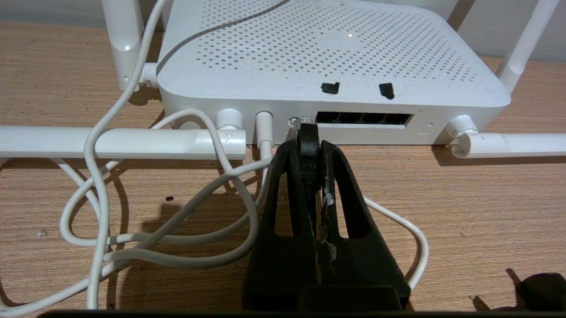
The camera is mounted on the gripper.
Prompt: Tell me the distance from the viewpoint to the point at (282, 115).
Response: The camera is 14.6 centimetres from the point at (282, 115).

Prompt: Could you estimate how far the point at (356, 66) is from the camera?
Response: The depth is 15.9 centimetres.

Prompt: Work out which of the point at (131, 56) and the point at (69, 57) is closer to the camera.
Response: I'd say the point at (131, 56).

